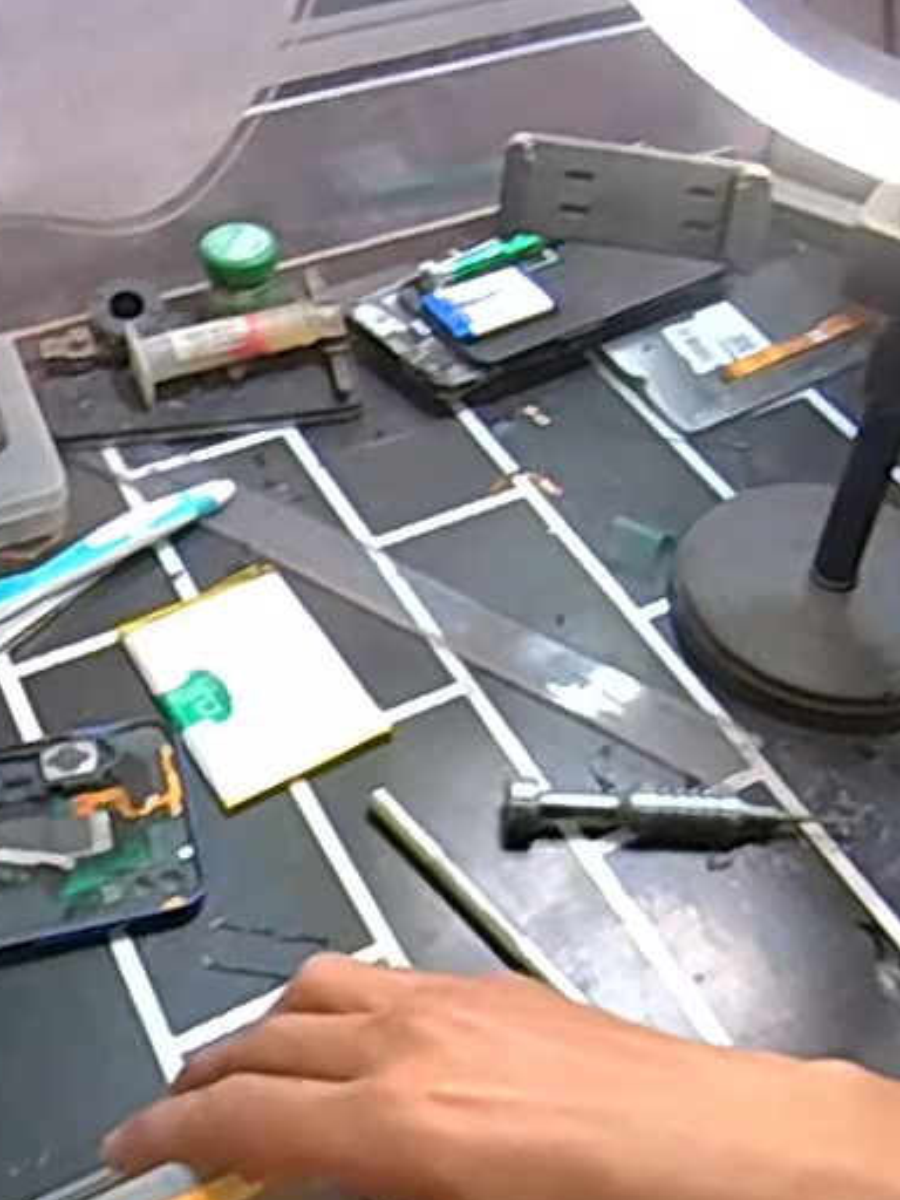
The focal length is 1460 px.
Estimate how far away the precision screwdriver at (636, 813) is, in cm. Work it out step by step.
Edge pixels: (498, 817), (808, 821)
True span across the view ≈ 9.8 cm
Span in pixels = √((808 − 498)² + (821 − 817)²) = 310 px
Distance = focal length × true span ÷ span in pixels = 1460 × 9.8 ÷ 310 = 46.2 cm
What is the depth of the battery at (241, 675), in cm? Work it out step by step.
Edge pixels: (203, 593), (313, 775)
True span across the view ≈ 7.3 cm
Span in pixels = √((313 − 203)² + (775 − 593)²) = 213 px
Distance = focal length × true span ÷ span in pixels = 1460 × 7.3 ÷ 213 = 50.0 cm
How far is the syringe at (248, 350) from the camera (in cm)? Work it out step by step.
Edge pixels: (127, 372), (338, 306)
True span across the view ≈ 9.1 cm
Span in pixels = √((338 − 127)² + (372 − 306)²) = 221 px
Distance = focal length × true span ÷ span in pixels = 1460 × 9.1 ÷ 221 = 60.1 cm
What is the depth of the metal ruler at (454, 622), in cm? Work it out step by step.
Edge pixels: (224, 505), (759, 778)
True span across the view ≈ 21.6 cm
Span in pixels = √((759 − 224)² + (778 − 505)²) = 601 px
Distance = focal length × true span ÷ span in pixels = 1460 × 21.6 ÷ 601 = 52.5 cm
